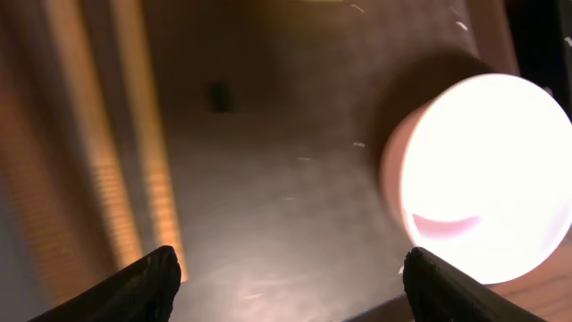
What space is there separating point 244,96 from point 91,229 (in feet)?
0.386

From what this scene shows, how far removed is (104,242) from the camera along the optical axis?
0.167 m

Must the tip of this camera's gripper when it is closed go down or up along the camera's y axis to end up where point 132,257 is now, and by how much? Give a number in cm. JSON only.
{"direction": "down", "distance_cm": 2.3}

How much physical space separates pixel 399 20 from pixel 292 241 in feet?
0.536

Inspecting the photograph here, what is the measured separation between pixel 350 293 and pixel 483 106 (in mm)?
153

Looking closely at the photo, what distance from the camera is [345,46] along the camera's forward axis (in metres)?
0.188

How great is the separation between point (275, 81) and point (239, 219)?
0.089m

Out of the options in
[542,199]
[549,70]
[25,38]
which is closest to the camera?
[25,38]

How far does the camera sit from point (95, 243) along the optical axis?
16.6cm

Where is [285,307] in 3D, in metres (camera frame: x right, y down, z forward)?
(-0.002, 0.097, 0.192)

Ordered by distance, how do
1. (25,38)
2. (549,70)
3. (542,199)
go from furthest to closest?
(549,70) → (542,199) → (25,38)

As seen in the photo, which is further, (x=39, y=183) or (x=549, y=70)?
(x=549, y=70)

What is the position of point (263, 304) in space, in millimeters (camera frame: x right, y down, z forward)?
(-17, 94, 189)

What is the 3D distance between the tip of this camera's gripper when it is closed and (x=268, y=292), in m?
0.108

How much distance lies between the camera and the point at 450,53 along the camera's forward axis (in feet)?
0.664

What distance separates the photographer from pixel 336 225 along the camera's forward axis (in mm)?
194

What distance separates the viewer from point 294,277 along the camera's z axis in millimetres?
192

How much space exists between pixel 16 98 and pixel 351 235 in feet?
0.693

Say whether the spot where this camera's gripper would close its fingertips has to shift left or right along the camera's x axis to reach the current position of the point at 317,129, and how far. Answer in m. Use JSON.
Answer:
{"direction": "right", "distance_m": 0.020}

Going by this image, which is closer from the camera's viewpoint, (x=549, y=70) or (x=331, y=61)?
(x=331, y=61)

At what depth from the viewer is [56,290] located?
0.166 metres

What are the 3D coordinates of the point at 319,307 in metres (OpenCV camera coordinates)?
(0.021, 0.099, 0.197)

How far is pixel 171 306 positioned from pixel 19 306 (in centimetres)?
12.2

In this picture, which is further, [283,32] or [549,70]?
[549,70]

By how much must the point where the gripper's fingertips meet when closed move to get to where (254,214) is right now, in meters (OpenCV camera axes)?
(-0.021, -0.001, 0.088)

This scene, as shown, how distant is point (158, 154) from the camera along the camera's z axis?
170 mm

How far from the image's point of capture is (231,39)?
0.572 ft
